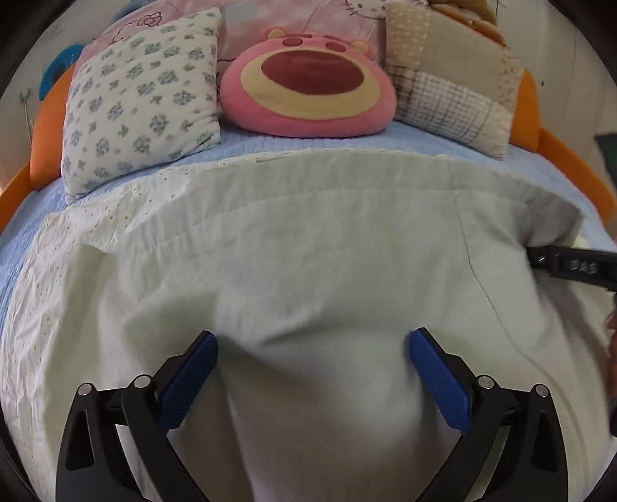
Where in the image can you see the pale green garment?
(309,247)

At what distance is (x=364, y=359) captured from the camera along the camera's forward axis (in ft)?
0.366

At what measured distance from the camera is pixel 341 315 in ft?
0.385

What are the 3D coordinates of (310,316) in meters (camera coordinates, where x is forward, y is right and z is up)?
(0.115, 0.000, -0.025)

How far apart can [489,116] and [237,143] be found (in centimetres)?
57.9

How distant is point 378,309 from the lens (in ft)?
0.394

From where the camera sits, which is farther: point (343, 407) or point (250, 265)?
point (250, 265)

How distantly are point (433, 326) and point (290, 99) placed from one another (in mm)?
389

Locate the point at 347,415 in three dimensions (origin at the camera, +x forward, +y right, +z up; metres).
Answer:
(0.098, 0.018, -0.073)

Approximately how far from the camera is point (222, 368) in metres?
0.110

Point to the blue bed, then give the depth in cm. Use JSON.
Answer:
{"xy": [347, 139], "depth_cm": 39.0}

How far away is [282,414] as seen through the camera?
0.099 metres

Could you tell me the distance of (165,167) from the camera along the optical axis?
0.351 metres

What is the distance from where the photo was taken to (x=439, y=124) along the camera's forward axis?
438 mm

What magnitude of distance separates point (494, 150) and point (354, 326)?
65.2 cm

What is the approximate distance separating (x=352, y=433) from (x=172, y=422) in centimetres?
8.0

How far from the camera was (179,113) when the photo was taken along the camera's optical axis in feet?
1.014

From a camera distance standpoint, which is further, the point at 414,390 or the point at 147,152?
the point at 147,152
